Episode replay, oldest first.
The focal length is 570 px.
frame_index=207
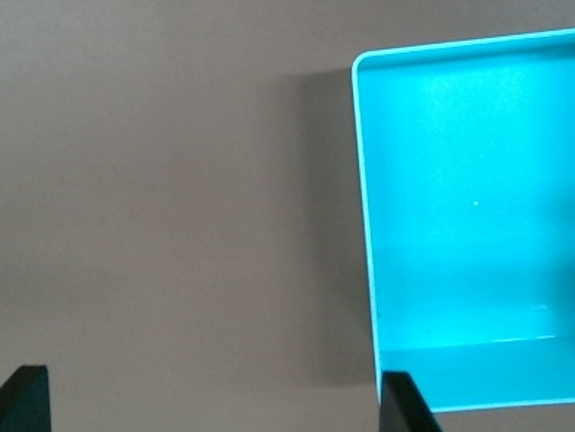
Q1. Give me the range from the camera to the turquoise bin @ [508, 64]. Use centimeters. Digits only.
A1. 53.1

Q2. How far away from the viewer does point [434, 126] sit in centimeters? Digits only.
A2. 54.0

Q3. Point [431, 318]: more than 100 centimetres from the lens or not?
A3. No.

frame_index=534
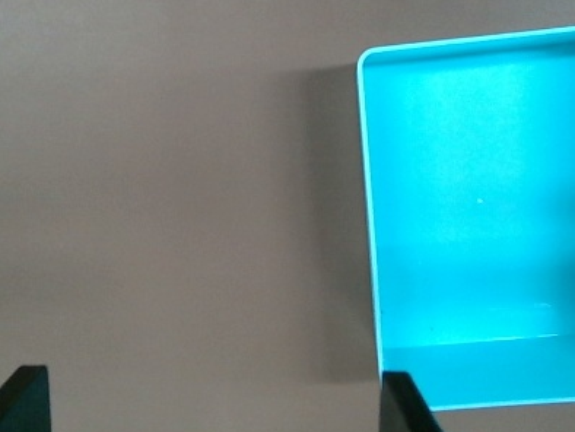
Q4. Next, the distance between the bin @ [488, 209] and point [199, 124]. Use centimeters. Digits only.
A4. 29.3

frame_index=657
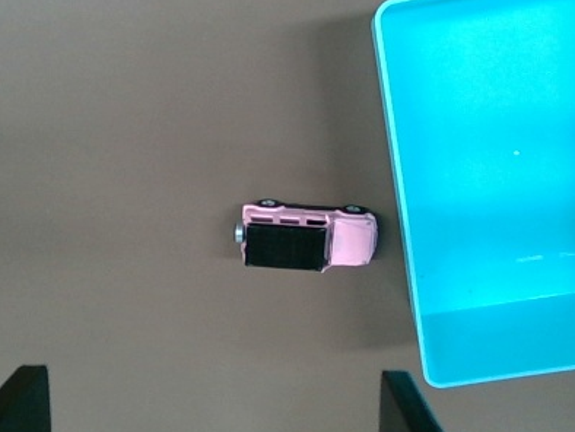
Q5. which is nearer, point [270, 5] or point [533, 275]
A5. point [270, 5]

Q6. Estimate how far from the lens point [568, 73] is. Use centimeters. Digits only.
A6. 47.6

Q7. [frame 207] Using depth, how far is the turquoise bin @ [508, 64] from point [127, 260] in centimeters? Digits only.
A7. 41.4

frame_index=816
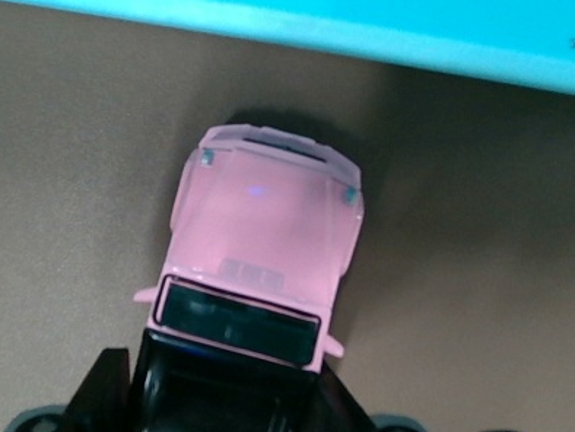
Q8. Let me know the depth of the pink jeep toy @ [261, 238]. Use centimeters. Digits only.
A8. 14.4

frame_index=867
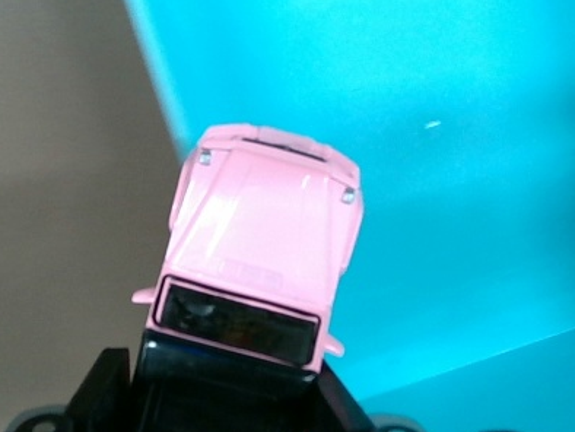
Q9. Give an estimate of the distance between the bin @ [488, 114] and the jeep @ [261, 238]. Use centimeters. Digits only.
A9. 22.2

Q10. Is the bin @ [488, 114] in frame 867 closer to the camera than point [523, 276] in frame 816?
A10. No.

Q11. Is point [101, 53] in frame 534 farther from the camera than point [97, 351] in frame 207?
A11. No.

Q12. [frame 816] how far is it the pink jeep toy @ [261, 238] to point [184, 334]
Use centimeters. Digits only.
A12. 3.0

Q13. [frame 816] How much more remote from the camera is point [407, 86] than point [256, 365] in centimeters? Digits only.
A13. 4.0

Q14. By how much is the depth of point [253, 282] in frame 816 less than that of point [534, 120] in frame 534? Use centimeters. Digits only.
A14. 40.1

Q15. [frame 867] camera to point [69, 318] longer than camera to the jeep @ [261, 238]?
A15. Yes.

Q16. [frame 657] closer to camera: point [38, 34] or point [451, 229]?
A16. point [38, 34]

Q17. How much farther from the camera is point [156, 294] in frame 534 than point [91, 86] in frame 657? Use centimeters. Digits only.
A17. 10.6

